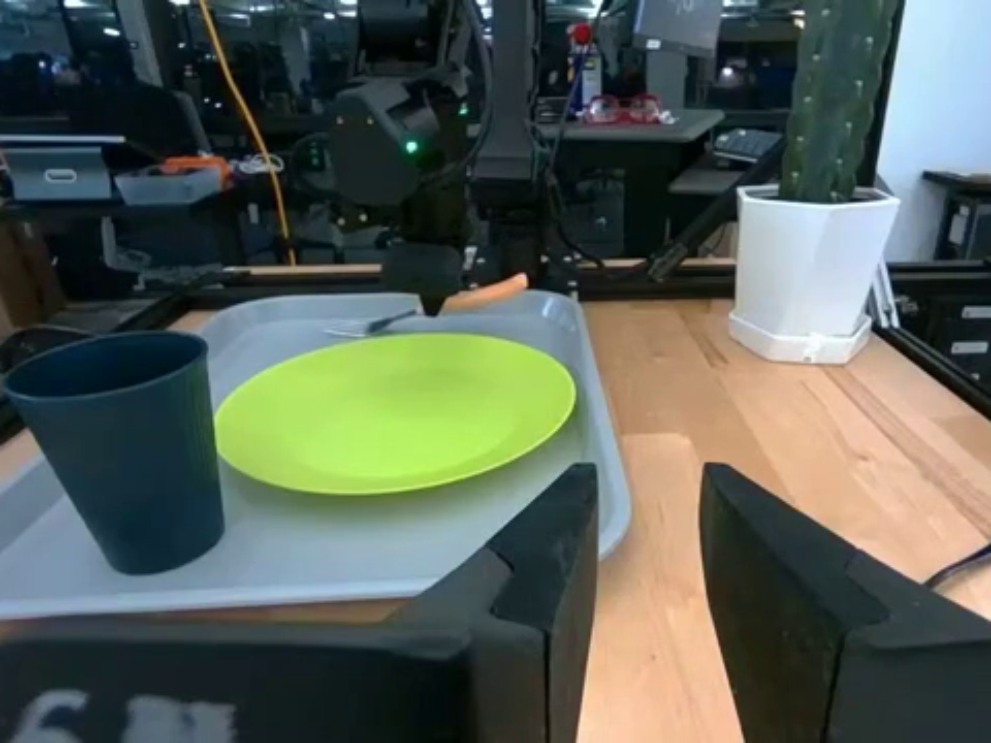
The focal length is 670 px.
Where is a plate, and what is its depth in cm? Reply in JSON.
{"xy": [389, 413], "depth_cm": 48.9}
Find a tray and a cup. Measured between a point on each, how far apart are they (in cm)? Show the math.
Tray: at (312, 547), depth ~ 35.4 cm
Cup: at (110, 395), depth ~ 28.5 cm
Difference in the image plane ~ 10.2 cm
Depth difference = 35.4 - 28.5 = 6.9 cm
Distance = sqrt(difference in the image plane**2 + depth difference**2) = sqrt(10.2**2 + 6.9**2) = 12.3 cm
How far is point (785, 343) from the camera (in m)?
0.579
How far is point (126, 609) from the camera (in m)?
0.293
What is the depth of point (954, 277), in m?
0.745
